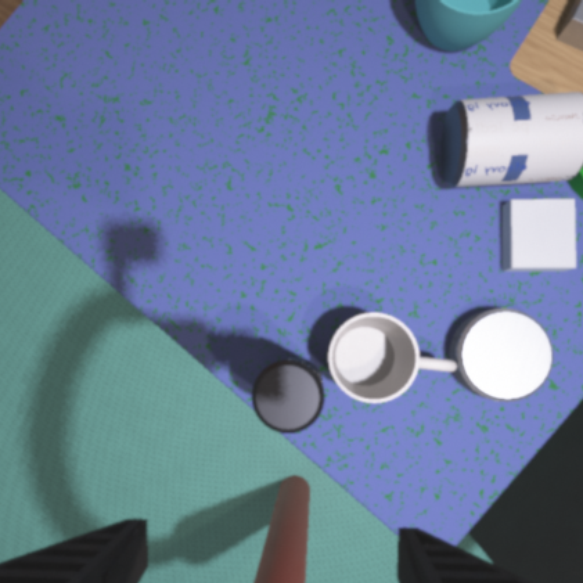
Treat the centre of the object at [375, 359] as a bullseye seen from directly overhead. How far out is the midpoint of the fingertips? 73 millimeters
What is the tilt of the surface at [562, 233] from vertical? 90°
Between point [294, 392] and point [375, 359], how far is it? 152 millimeters
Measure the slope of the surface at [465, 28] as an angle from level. 85°
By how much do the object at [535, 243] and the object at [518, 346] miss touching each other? 39 millimeters
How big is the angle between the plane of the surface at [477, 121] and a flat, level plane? 6°
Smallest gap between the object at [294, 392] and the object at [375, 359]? 10 millimeters
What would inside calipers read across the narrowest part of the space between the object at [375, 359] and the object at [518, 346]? 8 millimeters
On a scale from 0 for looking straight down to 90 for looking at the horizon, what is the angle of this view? 8°
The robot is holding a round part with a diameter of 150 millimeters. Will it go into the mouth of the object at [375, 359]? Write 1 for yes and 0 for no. 0
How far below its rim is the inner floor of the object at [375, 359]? 73 millimeters
